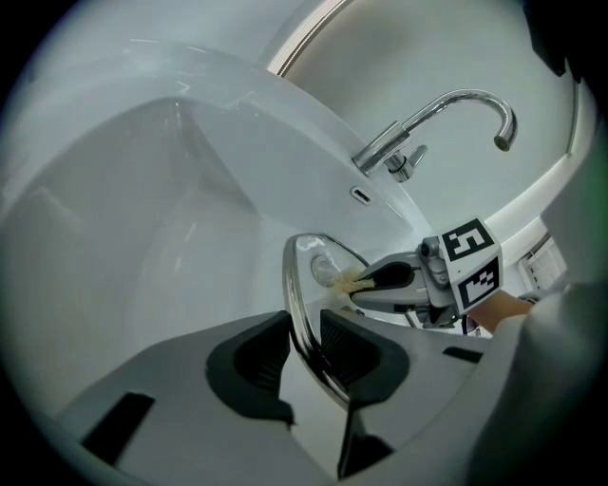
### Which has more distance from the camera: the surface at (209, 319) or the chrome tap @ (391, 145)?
the chrome tap @ (391, 145)

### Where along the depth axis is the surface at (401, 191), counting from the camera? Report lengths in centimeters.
34.4 centimeters

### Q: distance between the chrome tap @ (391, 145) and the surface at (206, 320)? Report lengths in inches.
14.1 inches

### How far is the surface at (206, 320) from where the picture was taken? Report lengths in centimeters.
11.9 centimeters

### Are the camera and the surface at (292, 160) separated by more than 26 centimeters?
no

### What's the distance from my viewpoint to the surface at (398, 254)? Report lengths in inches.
7.8 inches

